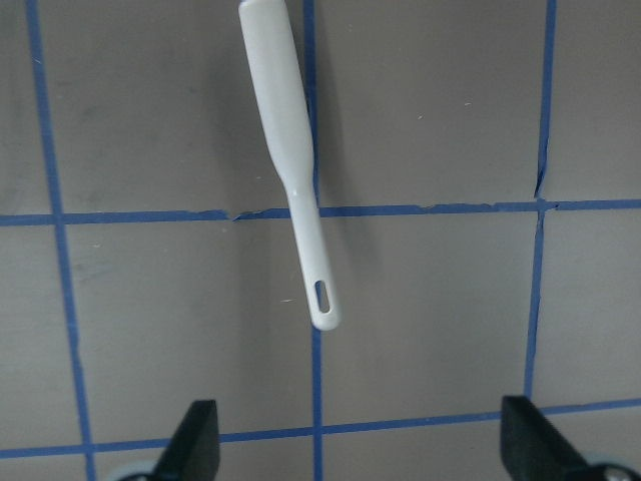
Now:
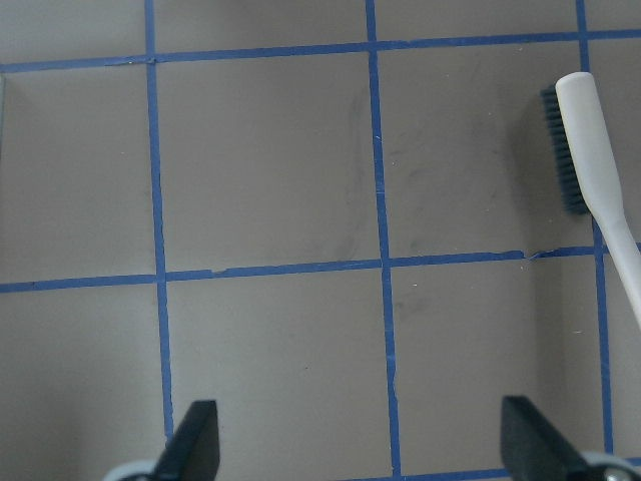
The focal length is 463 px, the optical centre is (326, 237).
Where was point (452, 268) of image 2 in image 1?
[140, 227]
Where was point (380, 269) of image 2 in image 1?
[52, 226]
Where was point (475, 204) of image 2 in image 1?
[167, 154]
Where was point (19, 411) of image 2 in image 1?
out of view
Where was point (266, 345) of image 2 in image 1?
out of view
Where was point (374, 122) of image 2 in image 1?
[32, 42]
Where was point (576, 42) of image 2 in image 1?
out of view
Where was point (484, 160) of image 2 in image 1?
[177, 100]
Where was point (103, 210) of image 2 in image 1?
out of view
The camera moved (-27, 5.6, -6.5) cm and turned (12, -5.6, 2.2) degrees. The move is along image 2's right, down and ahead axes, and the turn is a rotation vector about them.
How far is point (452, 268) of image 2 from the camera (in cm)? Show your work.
Match in image 1: (140, 227)
Lens distortion: small
Corrected for the turn = (140, 227) rotated by (-12, 5.6, -2.2) degrees = (190, 330)
Disparity in x = 190 − 452 = -262 px
Pixels from centre = 190 − 326 = -136 px
Depth = (focal length × move right − pixels from centre × move ahead) ÷ disparity = (463 × (-27) − (-136) × (-6.5)) ÷ (-262) = (-12501 − 884) ÷ (-262) = -13385 ÷ (-262) = 51.1 cm
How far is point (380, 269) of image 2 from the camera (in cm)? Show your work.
Match in image 1: (52, 226)
Lens distortion: small
Corrected for the turn = (52, 226) rotated by (-12, 5.6, -2.2) degrees = (107, 332)
Disparity in x = 107 − 380 = -273 px
Pixels from centre = 107 − 326 = -219 px
Depth = (focal length × move right − pixels from centre × move ahead) ÷ disparity = (463 × (-27) − (-219) × (-6.5)) ÷ (-273) = (-12501 − 1423.5) ÷ (-273) = -13924.5 ÷ (-273) = 51.0 cm
